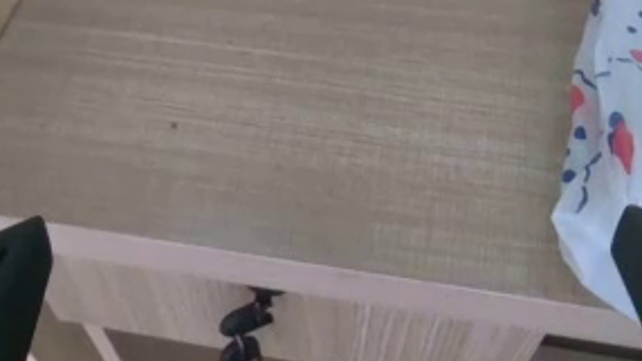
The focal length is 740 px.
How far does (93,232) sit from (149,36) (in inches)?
4.74

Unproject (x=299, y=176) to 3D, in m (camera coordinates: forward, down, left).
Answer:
(0.343, -0.001, 0.010)

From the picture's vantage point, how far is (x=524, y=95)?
377 millimetres

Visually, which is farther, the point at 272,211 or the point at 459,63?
the point at 459,63

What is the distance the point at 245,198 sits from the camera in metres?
0.334

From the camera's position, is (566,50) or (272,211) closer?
(272,211)

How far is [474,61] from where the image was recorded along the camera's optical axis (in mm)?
389

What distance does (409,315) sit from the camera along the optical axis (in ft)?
1.182

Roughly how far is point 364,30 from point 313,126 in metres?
0.070

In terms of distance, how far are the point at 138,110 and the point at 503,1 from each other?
0.203 meters

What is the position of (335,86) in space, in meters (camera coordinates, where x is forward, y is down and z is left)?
(0.376, -0.045, -0.006)

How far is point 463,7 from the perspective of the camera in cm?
41.2

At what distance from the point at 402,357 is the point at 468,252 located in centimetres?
10.6

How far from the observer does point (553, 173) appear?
1.146 feet

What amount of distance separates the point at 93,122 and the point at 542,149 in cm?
21.4

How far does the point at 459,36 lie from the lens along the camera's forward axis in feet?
1.312

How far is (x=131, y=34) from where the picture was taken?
395 millimetres

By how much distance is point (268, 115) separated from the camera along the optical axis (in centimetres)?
36.4

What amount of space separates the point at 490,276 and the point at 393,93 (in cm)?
10.8

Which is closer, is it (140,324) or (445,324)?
(445,324)

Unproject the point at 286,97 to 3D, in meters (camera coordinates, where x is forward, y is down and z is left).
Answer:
(0.371, -0.040, 0.018)
